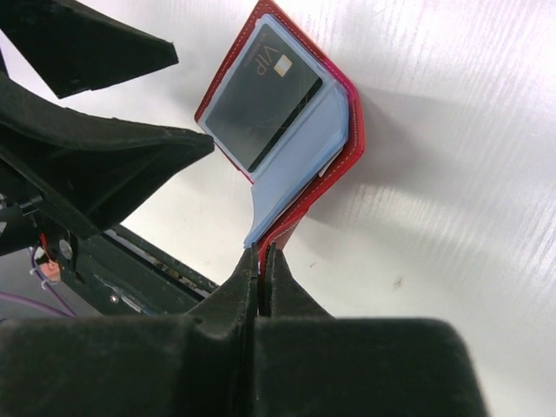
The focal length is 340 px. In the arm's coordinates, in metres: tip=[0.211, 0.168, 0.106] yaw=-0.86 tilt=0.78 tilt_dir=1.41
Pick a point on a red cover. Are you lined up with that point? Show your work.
Red cover: at (281, 230)
Where the gripper would land, going straight down: (347, 204)
Error right in the picture ~ -0.005 m
Error up in the picture ~ 0.004 m
Picture right, in the arm's axes = (cos(yaw), sin(yaw)) = (cos(-0.86), sin(-0.86)) = (0.652, -0.758)
Picture up, in the arm's axes = (-sin(yaw), cos(yaw)) = (0.758, 0.652)
Move = error right * picture right + error up * picture up = -0.005 * (0.652, -0.758) + 0.004 * (0.758, 0.652) = (0.000, 0.006) m
Goal = tip + move = (0.211, 0.168) + (0.000, 0.006) = (0.211, 0.174) m
Length of the move = sqrt(0.000**2 + 0.006**2) = 0.006 m
Lined up (within 0.02 m)? 0.006 < 0.02, so yes
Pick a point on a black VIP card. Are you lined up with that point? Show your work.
Black VIP card: at (273, 84)
Where the gripper would land, going straight down: (347, 204)
Error right in the picture ~ -0.050 m
Error up in the picture ~ 0.075 m
Picture right, in the arm's axes = (cos(yaw), sin(yaw)) = (cos(-0.86), sin(-0.86)) = (0.652, -0.758)
Picture up, in the arm's axes = (-sin(yaw), cos(yaw)) = (0.758, 0.652)
Move = error right * picture right + error up * picture up = -0.050 * (0.652, -0.758) + 0.075 * (0.758, 0.652) = (0.024, 0.087) m
Goal = tip + move = (0.211, 0.168) + (0.024, 0.087) = (0.235, 0.255) m
Length of the move = sqrt(0.024**2 + 0.087**2) = 0.090 m
Lined up (within 0.02 m)? 0.090 >= 0.02, so no
